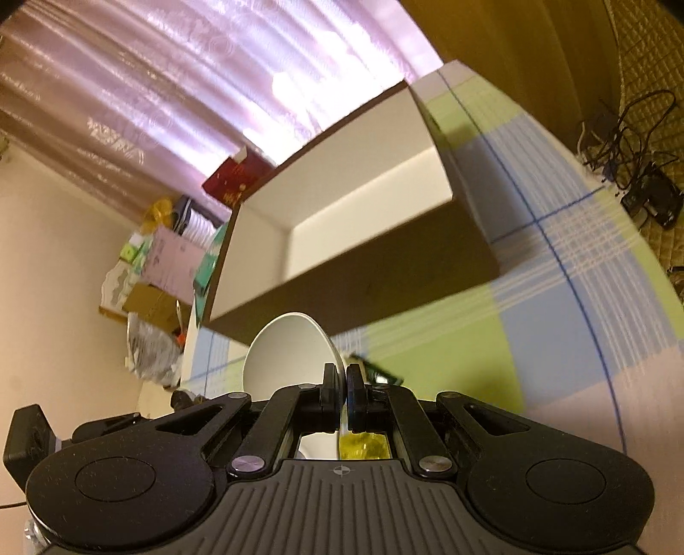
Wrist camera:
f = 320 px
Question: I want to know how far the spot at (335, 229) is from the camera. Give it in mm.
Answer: Maybe 486 mm.

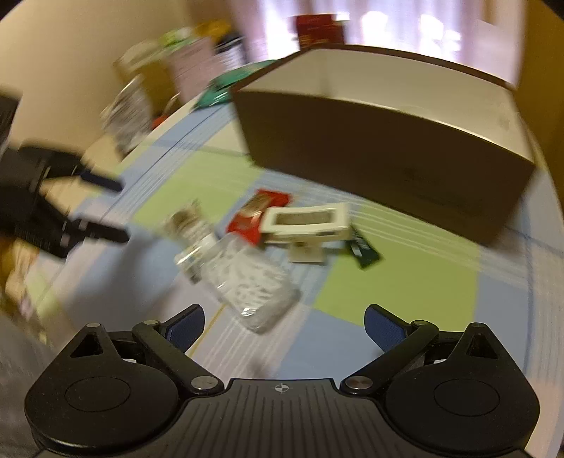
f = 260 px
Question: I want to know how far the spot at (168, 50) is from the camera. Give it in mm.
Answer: Maybe 907 mm.

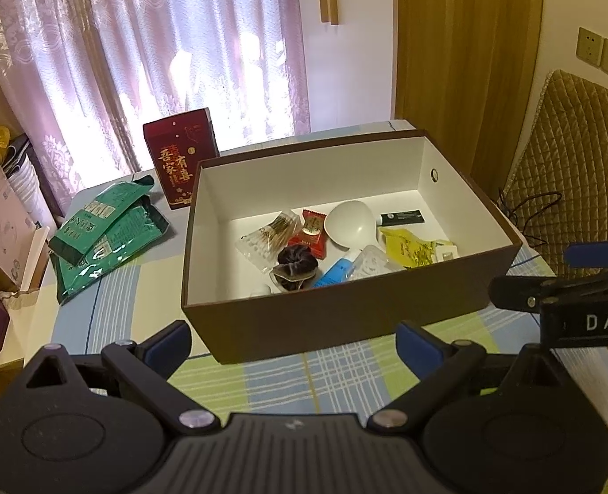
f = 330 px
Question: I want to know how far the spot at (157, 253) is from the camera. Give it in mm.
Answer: Maybe 477 mm.

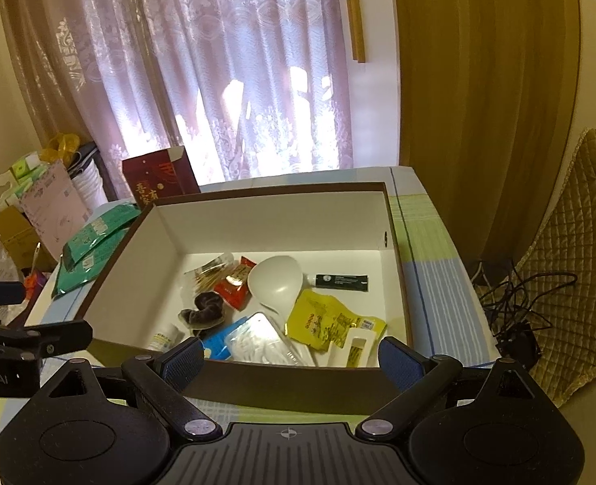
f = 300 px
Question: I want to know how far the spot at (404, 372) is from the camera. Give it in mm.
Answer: Maybe 102 mm.

